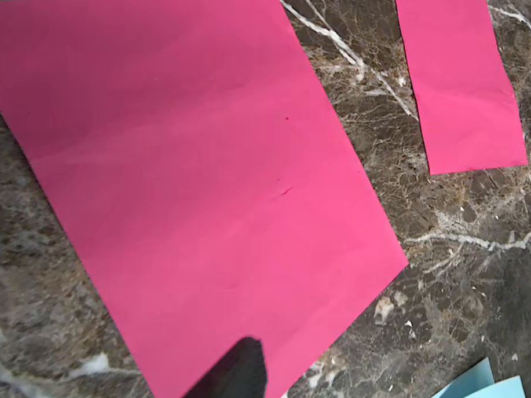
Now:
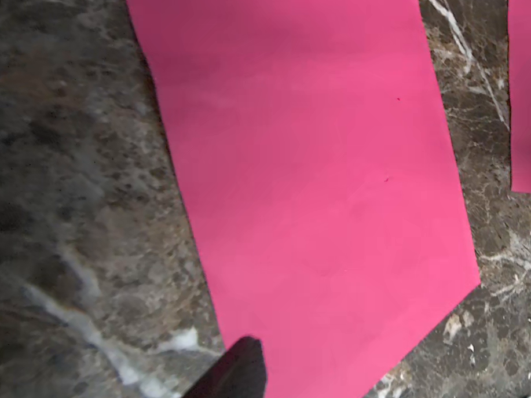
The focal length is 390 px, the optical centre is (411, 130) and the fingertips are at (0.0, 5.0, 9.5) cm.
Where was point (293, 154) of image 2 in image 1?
[182, 188]
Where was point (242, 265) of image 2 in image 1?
[144, 292]
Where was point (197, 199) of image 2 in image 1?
[89, 245]
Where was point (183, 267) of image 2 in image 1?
[84, 304]
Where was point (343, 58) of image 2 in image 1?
[221, 95]
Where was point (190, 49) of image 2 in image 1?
[61, 122]
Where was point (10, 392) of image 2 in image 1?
out of view
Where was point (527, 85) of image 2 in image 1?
[431, 77]
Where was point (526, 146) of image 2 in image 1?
[440, 131]
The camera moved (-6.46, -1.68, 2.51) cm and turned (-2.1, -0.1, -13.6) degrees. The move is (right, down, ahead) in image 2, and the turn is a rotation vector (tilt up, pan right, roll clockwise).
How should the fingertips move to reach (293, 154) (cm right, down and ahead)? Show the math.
Match in image 1: (182, 188)
Lens distortion: small
Without the rotation = (182, 188) rotated by (2.1, 0.1, 13.6) degrees = (178, 118)
Parallax in x = 178 - 293 = -115 px
Pixels from centre = 178 - 411 = -233 px
Depth = (focal length · move right - pixels from centre · move ahead) / parallax = (390 · (-6.46) - (-233) · 2.51) / (-115) = (-2519.4 - (-584.83)) / (-115) = -1934.57 / (-115) = 16.8 cm
Right of the camera = (x - centre x) · depth / focal length = (293 - 411) · 16.8 / 390 = -5.1 cm
Down from the camera = (y - centre y) · depth / focal length = (154 - 130) · 16.8 / 390 = 1.0 cm
Offset = (right, down, depth) - fingertips = (-5.1, 1.0, 16.8) - (0.0, 5.0, 9.5) = (-5.1, -4.0, 7.3) cm
Would the fingertips close on that exact spot? no
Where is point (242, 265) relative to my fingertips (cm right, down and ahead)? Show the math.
Match in image 1: (144, 292)
Lens distortion: small
Without the rotation = (144, 292) rotated by (2.1, 0.1, 13.6) degrees = (119, 209)
Parallax in x = 119 - 242 = -123 px
Pixels from centre = 119 - 411 = -292 px
Depth = (focal length · move right - pixels from centre · move ahead) / parallax = (390 · (-6.46) - (-292) · 2.51) / (-123) = (-2519.4 - (-732.92)) / (-123) = -1786.48 / (-123) = 14.5 cm
Right of the camera ≈ -6.3 cm
Down from the camera ≈ 4.8 cm
Offset = (right, down, depth) - fingertips = (-6.3, 4.8, 14.5) - (0.0, 5.0, 9.5) = (-6.3, -0.2, 5.0) cm
Would the fingertips close on that exact spot? no
